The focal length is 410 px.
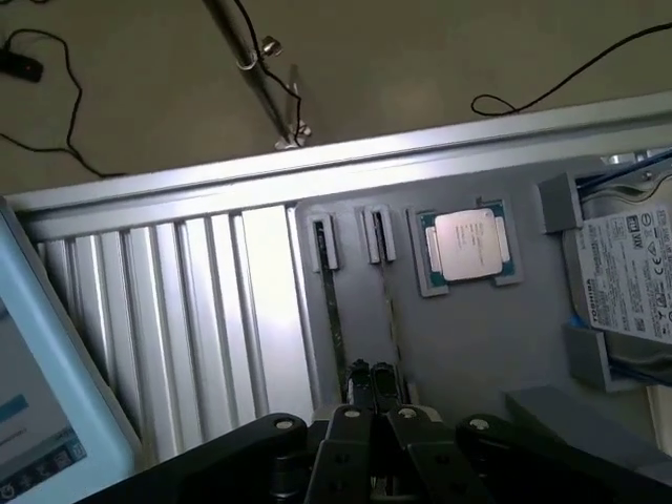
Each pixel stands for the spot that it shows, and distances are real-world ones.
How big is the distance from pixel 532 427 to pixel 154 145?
47.09 inches

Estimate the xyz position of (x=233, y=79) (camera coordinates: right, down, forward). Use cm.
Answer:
(-28.9, -50.4, 116.8)

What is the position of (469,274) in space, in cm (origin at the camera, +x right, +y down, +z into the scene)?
(8.3, 1.1, 25.5)

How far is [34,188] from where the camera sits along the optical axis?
1.172 m

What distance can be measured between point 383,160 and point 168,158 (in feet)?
3.372

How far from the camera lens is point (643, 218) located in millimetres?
185

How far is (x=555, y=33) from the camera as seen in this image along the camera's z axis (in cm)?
115.4

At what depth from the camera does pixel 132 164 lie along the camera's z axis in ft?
3.803

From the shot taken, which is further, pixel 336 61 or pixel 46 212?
pixel 336 61

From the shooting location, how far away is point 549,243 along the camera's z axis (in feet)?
0.873

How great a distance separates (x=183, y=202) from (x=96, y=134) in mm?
1102

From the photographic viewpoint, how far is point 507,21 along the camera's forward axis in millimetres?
1163

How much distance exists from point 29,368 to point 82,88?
3.991 feet

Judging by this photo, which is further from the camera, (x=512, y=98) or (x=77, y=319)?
(x=512, y=98)

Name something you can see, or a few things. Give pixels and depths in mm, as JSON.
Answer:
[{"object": "square silver processor", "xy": [469, 243], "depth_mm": 256}, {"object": "grey tray", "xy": [462, 347], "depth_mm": 266}, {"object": "hard drive", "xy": [631, 273], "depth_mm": 198}, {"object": "ram", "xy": [335, 314], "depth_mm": 265}]

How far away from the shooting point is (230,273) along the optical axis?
284 mm

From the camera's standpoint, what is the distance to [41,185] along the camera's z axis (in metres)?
1.170

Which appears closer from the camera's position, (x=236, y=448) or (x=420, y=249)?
(x=236, y=448)
